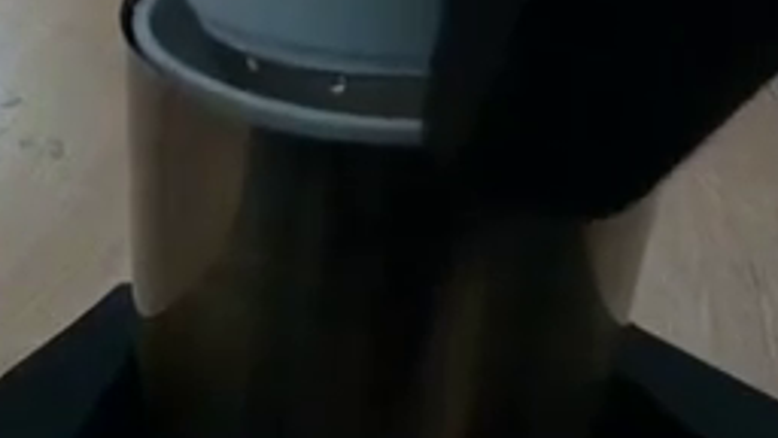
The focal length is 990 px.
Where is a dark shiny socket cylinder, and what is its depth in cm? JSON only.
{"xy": [378, 345], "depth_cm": 6.7}
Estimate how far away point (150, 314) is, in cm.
8.0
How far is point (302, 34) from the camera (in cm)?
6.3
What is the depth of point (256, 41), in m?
0.066
